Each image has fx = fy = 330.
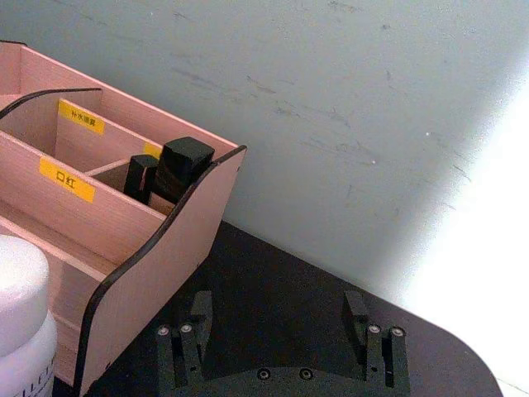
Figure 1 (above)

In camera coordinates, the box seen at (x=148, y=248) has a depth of 0.202 meters.
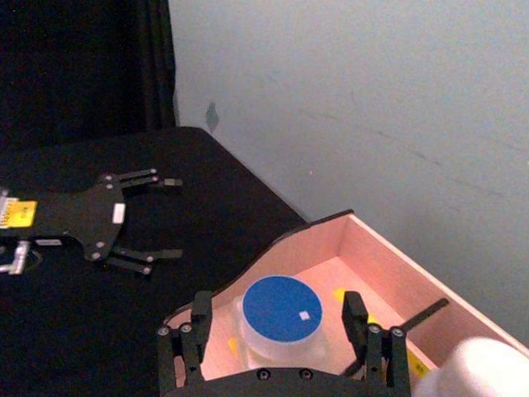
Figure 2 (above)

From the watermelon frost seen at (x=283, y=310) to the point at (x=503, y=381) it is 0.115 meters.
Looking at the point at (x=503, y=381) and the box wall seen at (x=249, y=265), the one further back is the box wall seen at (x=249, y=265).
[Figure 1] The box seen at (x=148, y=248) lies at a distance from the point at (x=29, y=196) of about 0.131 meters.
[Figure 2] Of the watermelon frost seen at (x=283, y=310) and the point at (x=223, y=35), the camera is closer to the watermelon frost seen at (x=283, y=310).
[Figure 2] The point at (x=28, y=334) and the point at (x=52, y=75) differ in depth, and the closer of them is the point at (x=28, y=334).
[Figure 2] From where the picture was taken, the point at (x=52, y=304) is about 0.356 meters away.
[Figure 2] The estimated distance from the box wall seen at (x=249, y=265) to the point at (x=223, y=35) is 0.484 meters.
